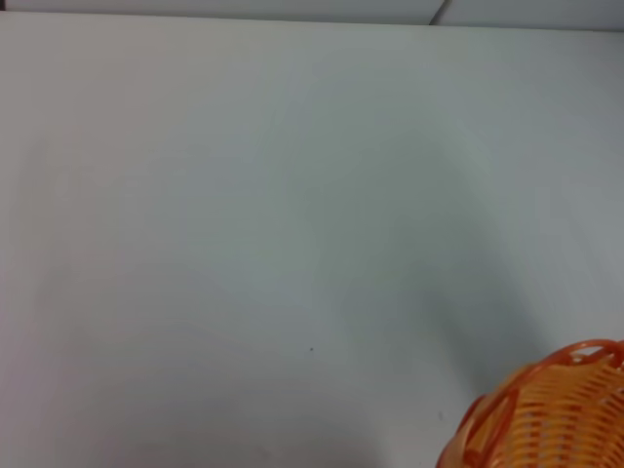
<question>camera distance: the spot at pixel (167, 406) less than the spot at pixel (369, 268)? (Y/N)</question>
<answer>Y</answer>
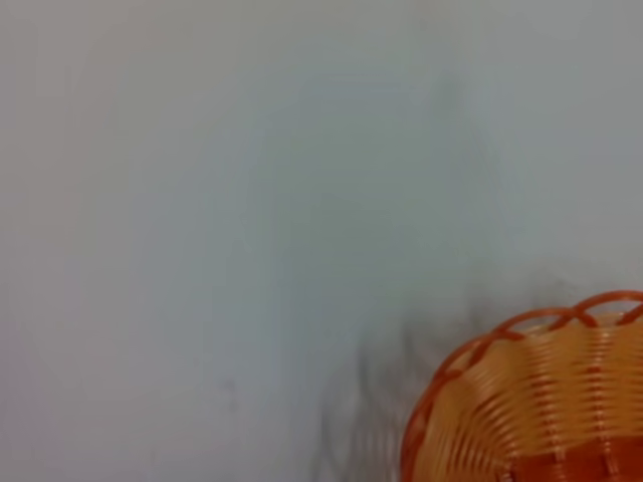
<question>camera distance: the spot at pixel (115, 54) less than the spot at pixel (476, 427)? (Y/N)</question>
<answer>N</answer>
